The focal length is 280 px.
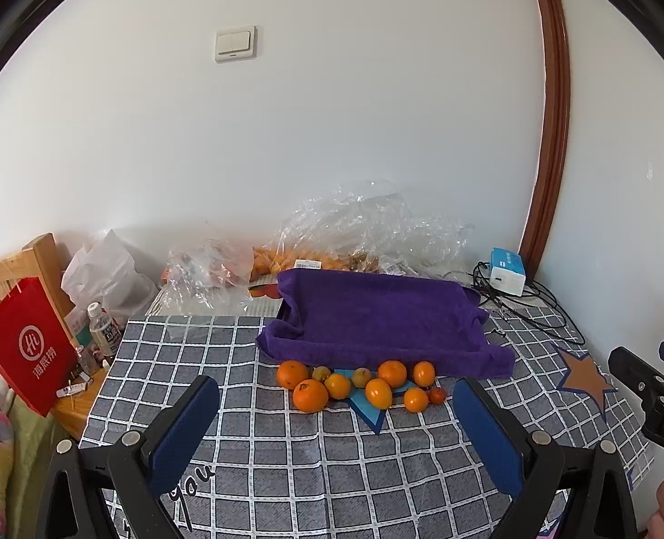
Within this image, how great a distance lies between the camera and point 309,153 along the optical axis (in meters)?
0.570

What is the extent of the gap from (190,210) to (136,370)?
1.310ft

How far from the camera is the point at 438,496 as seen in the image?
201mm

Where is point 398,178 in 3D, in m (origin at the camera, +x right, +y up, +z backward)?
(0.149, 0.211, -0.606)

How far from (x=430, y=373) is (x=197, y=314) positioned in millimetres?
382

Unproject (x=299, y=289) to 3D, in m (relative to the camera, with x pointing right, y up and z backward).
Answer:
(-0.059, -0.036, -0.512)

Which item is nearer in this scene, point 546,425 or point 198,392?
point 198,392

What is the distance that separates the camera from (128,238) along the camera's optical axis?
1.986ft

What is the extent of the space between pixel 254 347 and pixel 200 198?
0.394 meters

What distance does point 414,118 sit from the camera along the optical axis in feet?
1.787

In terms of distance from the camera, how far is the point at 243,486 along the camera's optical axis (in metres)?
0.211

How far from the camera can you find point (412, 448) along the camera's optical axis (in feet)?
0.852

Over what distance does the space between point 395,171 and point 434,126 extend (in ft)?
0.486

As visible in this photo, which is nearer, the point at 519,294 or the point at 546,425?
the point at 546,425

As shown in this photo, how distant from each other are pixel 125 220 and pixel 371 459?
2.486 ft

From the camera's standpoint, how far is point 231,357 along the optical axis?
37.8 centimetres

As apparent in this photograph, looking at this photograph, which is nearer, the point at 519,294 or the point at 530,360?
the point at 530,360

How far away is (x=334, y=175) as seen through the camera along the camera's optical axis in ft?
1.952

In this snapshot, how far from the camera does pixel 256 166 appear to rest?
572mm

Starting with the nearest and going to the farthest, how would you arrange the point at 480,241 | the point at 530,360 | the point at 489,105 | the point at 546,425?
the point at 546,425 → the point at 530,360 → the point at 489,105 → the point at 480,241

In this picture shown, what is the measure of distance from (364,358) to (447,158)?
1.650ft

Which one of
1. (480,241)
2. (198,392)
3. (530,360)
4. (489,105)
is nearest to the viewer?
(198,392)

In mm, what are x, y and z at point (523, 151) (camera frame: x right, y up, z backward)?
(508, 333, -576)
